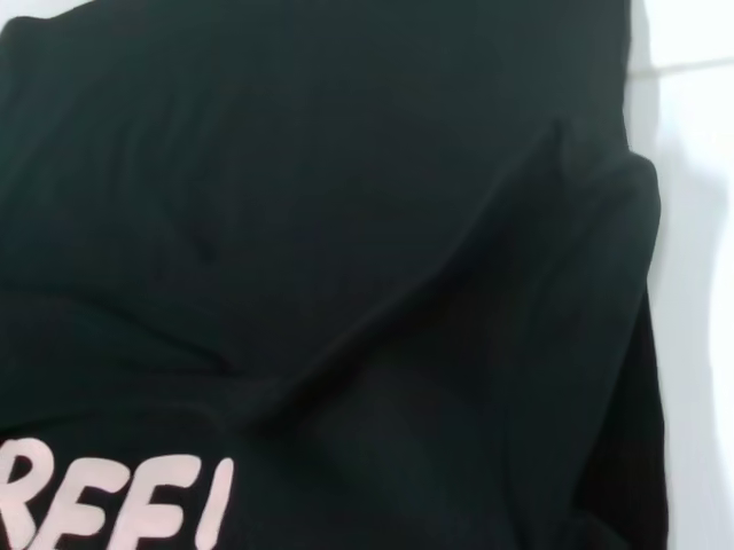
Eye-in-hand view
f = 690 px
1. Tell me by how much the surface at (119, 190) is farther from the camera than the surface at (131, 342). Measure in meters. Round it. Format: JSON
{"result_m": 0.07}
2. Estimate how far from the lens the surface at (461, 363) is. Measure in meters. Round it. Format: JSON
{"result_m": 0.27}
3. What's the range from the camera to the surface at (703, 364), in meters? Round it. Format: JSON
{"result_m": 0.24}
4. So is the surface at (410, 47) further from the camera than 0.2 m, would you say? Format: JSON
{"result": true}
5. What's the camera's distance to the surface at (346, 92), in meters? Round it. Format: JSON
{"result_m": 0.38}
